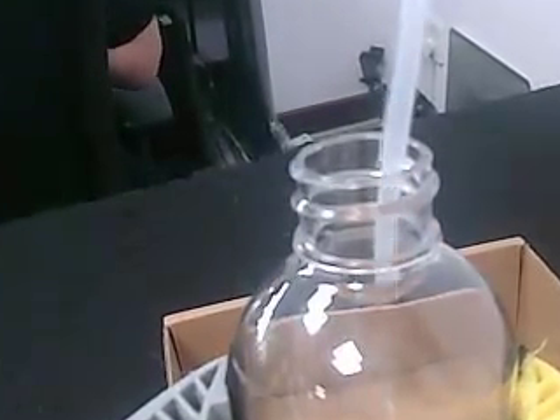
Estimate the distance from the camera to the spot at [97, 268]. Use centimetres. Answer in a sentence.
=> From the viewpoint of this photo, the spot at [97, 268] is 44.9 centimeters away.
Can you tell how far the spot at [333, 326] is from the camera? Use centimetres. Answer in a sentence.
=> The z-distance from the camera to the spot at [333, 326] is 10.6 centimeters.
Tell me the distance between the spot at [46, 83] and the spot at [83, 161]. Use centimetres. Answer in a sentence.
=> The straight-line distance between the spot at [46, 83] and the spot at [83, 161] is 7.7 centimeters.
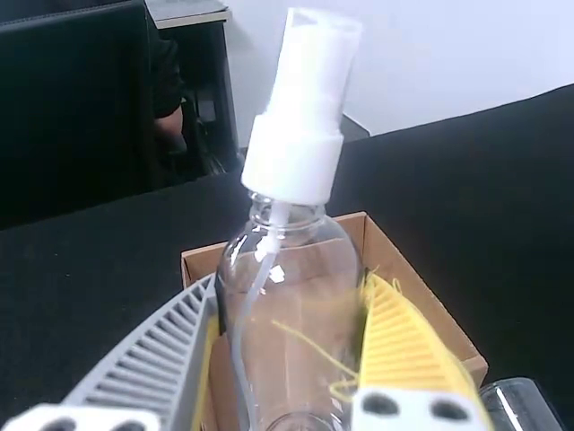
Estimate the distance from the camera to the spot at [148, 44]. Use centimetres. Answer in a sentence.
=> From the viewpoint of this photo, the spot at [148, 44] is 58.7 centimeters away.
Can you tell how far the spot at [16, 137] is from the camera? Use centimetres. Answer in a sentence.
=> The z-distance from the camera to the spot at [16, 137] is 56.6 centimeters.
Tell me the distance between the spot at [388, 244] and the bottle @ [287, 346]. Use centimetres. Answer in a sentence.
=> The straight-line distance between the spot at [388, 244] and the bottle @ [287, 346] is 21.7 centimeters.
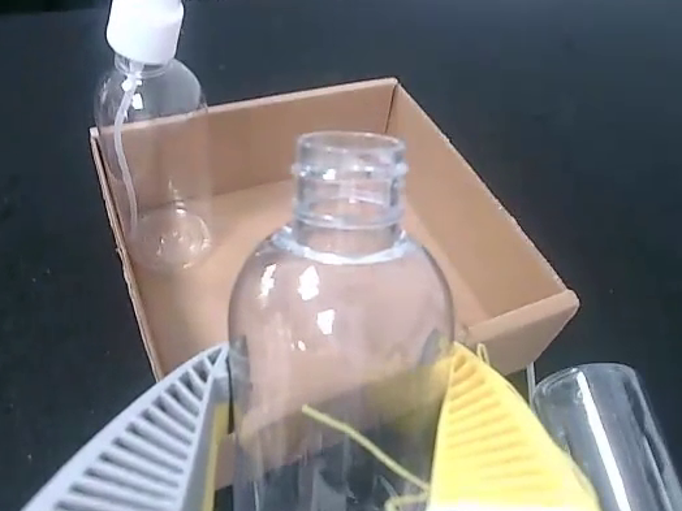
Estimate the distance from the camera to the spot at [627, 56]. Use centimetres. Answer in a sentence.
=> From the viewpoint of this photo, the spot at [627, 56] is 46.6 centimeters away.
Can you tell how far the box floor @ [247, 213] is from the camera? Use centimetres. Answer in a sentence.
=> The z-distance from the camera to the box floor @ [247, 213] is 30.9 centimeters.
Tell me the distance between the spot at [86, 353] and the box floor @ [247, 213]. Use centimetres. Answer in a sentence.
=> The straight-line distance between the spot at [86, 353] and the box floor @ [247, 213] is 10.6 centimeters.
